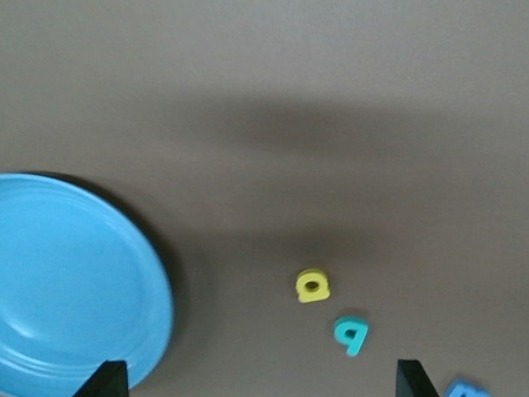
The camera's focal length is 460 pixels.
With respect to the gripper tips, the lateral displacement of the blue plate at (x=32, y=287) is 196mm left.
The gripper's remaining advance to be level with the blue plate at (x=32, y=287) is 191mm.
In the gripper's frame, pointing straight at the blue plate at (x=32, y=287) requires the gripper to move down.
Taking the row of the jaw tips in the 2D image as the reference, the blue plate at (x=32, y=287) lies above it.
